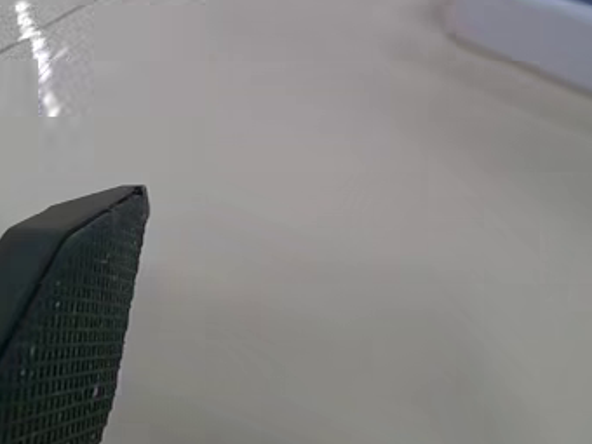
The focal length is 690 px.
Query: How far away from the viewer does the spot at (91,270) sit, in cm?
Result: 8.2 centimeters.
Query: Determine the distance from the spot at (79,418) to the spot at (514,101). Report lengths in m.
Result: 0.199 meters.
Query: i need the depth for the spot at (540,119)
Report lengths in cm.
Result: 23.1 centimeters.
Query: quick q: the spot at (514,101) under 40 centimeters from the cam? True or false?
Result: True.
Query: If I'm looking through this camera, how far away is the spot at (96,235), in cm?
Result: 8.4 centimeters.
